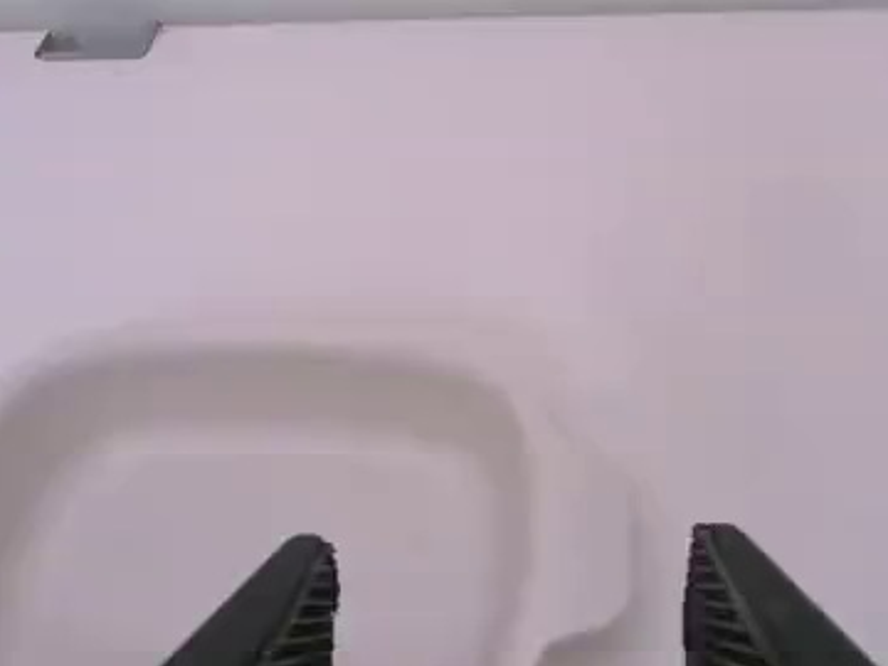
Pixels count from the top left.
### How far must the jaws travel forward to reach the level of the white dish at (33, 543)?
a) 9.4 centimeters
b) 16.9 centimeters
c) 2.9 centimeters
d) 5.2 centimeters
b) 16.9 centimeters

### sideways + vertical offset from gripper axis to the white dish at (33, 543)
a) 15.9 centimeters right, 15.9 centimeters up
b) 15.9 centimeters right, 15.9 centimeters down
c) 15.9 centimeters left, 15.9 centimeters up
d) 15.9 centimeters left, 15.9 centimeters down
d) 15.9 centimeters left, 15.9 centimeters down

